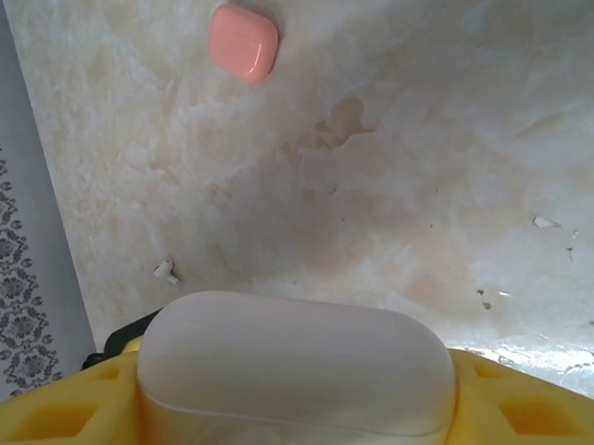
Can you tell if the orange-pink case at pixel <244, 43> is closer to the camera than the marble tabletop at pixel <435, 144>? Yes or no? Answer: no
Hey, which is nearer the camera, pixel <474, 115> or the white charging case at pixel <295, 367>? Answer: the white charging case at pixel <295, 367>
Could you estimate how far pixel <184, 183> is from the camera? Answer: approximately 0.402 m
